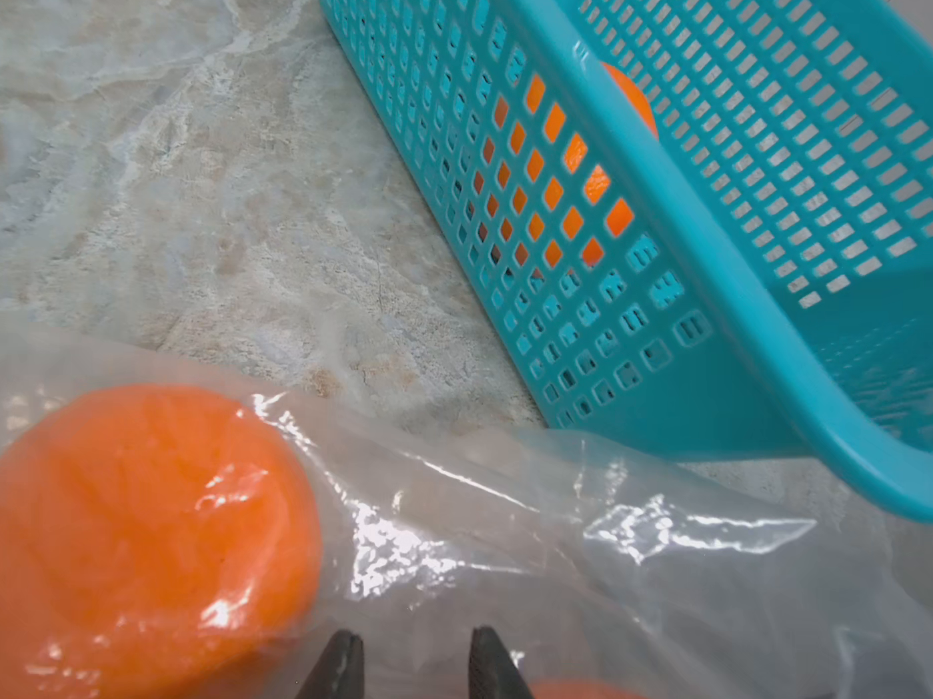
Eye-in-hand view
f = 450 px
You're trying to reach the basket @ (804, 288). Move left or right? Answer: Right
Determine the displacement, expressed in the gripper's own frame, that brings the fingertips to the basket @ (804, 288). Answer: 8.9 inches to the right / 0.8 inches up / 7.6 inches forward
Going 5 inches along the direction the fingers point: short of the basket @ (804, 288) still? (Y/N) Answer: Y
